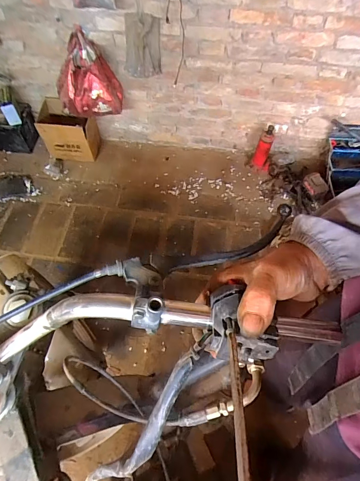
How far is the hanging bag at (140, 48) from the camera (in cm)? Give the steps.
Endpoints: (142, 12), (143, 77)
Real size ~ 27.4 cm
Size in the image = sqrt((143 - 142)**2 + (77 - 12)**2) = 65 px
Focal length ~ 320 px
Distance = focal length * real size / size in the image = 320 * 27.4 / 65 = 134.9 cm
